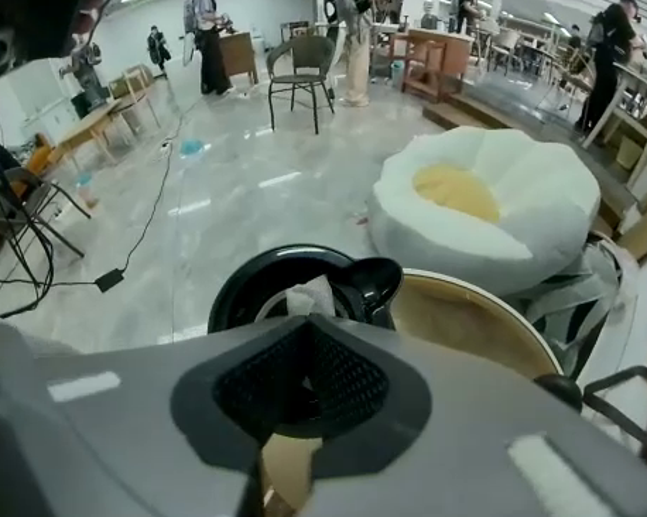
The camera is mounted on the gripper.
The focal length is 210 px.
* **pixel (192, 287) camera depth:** 32.4in
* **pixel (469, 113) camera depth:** 57.3in
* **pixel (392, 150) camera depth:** 52.3in
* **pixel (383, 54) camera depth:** 84.0in
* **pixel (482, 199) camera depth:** 28.4in
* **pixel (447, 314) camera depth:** 14.7in
